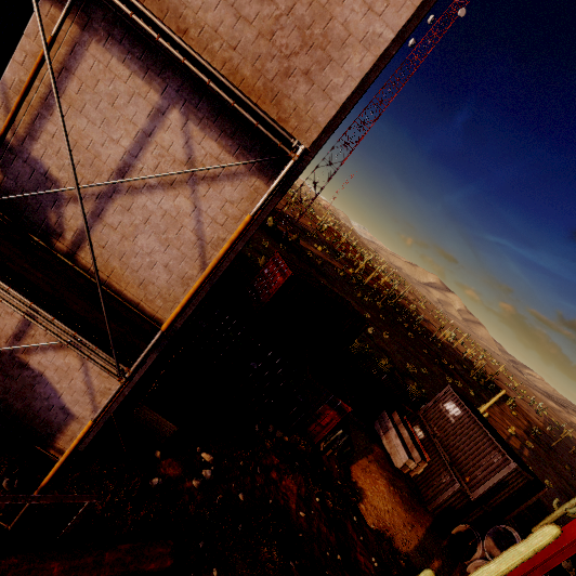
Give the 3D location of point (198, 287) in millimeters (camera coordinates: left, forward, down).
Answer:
(1210, 4631, -5)

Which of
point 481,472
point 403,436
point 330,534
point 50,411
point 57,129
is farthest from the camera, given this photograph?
point 403,436

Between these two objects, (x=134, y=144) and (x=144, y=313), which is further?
(x=144, y=313)

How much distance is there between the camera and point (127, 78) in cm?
552

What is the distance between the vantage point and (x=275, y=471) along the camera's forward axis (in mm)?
12378

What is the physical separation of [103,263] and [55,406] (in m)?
3.44

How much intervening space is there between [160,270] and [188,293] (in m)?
2.04

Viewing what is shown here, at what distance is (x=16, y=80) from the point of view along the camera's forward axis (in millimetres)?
5527

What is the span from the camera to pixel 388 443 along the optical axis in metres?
20.2

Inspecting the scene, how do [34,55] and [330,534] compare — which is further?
[330,534]

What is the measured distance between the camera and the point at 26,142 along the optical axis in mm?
5777

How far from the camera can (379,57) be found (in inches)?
220

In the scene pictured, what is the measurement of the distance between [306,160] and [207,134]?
1718mm

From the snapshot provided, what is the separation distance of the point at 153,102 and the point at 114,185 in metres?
1.53

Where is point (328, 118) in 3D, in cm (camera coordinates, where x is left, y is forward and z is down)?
(-65, 569, -274)

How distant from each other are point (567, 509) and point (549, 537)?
3648cm

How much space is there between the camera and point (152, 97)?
5598 mm

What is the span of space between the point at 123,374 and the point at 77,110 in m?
4.36

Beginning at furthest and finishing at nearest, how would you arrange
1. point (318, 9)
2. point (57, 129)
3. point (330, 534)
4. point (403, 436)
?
point (403, 436), point (330, 534), point (57, 129), point (318, 9)

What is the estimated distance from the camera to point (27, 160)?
19.2ft

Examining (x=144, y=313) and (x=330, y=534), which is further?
(x=330, y=534)

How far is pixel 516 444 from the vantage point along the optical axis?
245 ft

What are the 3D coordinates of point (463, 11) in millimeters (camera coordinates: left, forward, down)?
(-33224, 67672, -52391)
